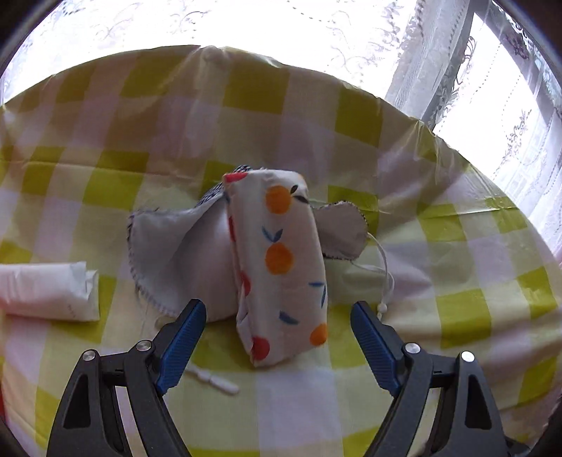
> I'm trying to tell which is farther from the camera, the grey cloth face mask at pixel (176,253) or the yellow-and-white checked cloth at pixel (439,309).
the yellow-and-white checked cloth
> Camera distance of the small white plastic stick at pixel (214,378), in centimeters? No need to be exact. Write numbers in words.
twelve centimetres
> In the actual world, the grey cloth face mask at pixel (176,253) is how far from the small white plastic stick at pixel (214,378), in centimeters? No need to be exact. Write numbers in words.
eight centimetres
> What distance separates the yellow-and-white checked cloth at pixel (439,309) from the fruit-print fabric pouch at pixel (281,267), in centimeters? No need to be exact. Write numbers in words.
sixteen centimetres
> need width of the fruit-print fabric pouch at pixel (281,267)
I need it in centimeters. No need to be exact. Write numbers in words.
five centimetres
